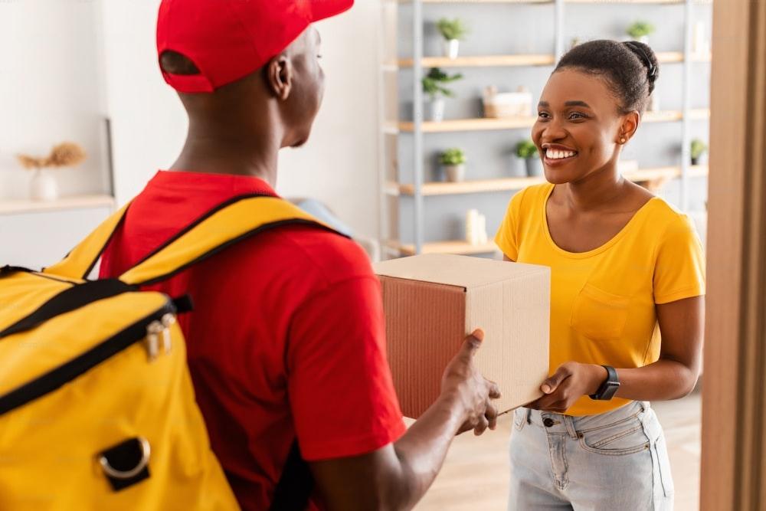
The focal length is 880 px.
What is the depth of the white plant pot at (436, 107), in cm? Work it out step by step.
Endpoints: (436, 96), (436, 122)
True size ≈ 14.8 cm
Size in the image = 122 - 96 = 26 px
Depth = focal length · true size / size in the image = 880 · 14.8 / 26 = 500.9 cm
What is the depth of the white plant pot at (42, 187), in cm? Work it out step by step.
Endpoints: (44, 169), (44, 201)
True size ≈ 16.1 cm
Size in the image = 201 - 169 = 32 px
Depth = focal length · true size / size in the image = 880 · 16.1 / 32 = 442.8 cm
